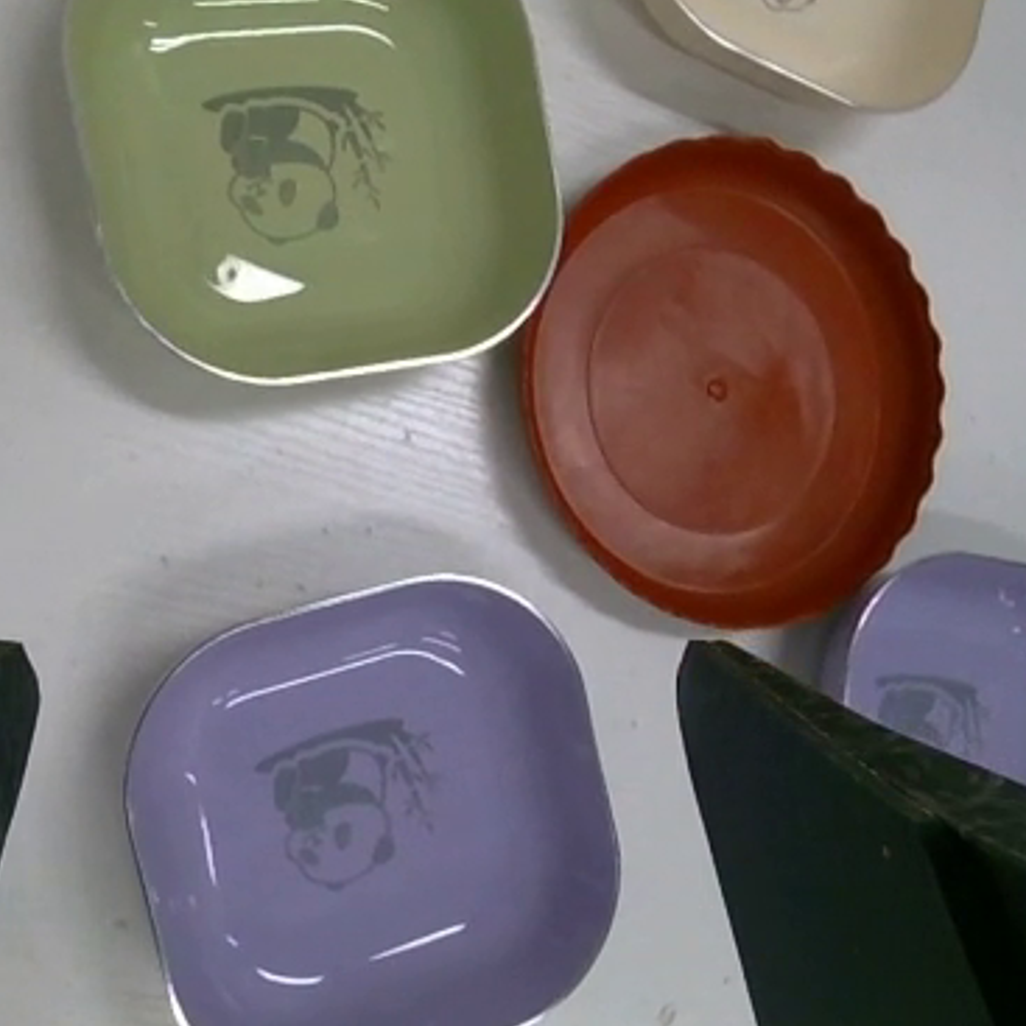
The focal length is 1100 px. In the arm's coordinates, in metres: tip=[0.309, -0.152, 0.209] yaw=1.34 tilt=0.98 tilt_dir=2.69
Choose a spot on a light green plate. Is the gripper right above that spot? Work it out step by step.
Light green plate: pixel (308, 88)
Where the gripper would land: (177, 633)
Error right in the picture: about 0.040 m
Error up in the picture: about 0.175 m
Picture right, in the arm's axes = (cos(yaw), sin(yaw)) = (cos(1.34), sin(1.34)) = (0.229, 0.973)
Picture up, in the arm's axes = (-sin(yaw), cos(yaw)) = (-0.973, 0.229)
Move = error right * picture right + error up * picture up = 0.040 * (0.229, 0.973) + 0.175 * (-0.973, 0.229) = (-0.161, 0.079) m
New position = tip + move = (0.309, -0.152) + (-0.161, 0.079) = (0.148, -0.073) m
Length of the move = sqrt((-0.161)^2 + 0.079^2) = 0.179 m
Lined up (within 0.02 m)? 0.179 >= 0.02, so no
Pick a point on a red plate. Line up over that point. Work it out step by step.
Red plate: pixel (731, 362)
Where the gripper would land: (177, 633)
Error right in the picture: about 0.198 m
Error up in the picture: about 0.095 m
Picture right, in the arm's axes = (cos(yaw), sin(yaw)) = (cos(1.34), sin(1.34)) = (0.229, 0.973)
Picture up, in the arm's axes = (-sin(yaw), cos(yaw)) = (-0.973, 0.229)
Move = error right * picture right + error up * picture up = 0.198 * (0.229, 0.973) + 0.095 * (-0.973, 0.229) = (-0.047, 0.214) m
New position = tip + move = (0.309, -0.152) + (-0.047, 0.214) = (0.262, 0.062) m
Length of the move = sqrt((-0.047)^2 + 0.214^2) = 0.219 m
Lined up before the move (within 0.02 m)? 0.219 >= 0.02, so no
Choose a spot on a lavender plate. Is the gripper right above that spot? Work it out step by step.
Lavender plate: pixel (370, 800)
Where the gripper would land: (177, 633)
Error right in the picture: about 0.061 m
Error up in the picture: about -0.055 m
Picture right, in the arm's axes = (cos(yaw), sin(yaw)) = (cos(1.34), sin(1.34)) = (0.229, 0.973)
Picture up, in the arm's axes = (-sin(yaw), cos(yaw)) = (-0.973, 0.229)
Move = error right * picture right + error up * picture up = 0.061 * (0.229, 0.973) + (-0.055) * (-0.973, 0.229) = (0.067, 0.047) m
New position = tip + move = (0.309, -0.152) + (0.067, 0.047) = (0.376, -0.105) m
Length of the move = sqrt(0.067^2 + 0.047^2) = 0.082 m
Lined up (within 0.02 m)? 0.082 >= 0.02, so no
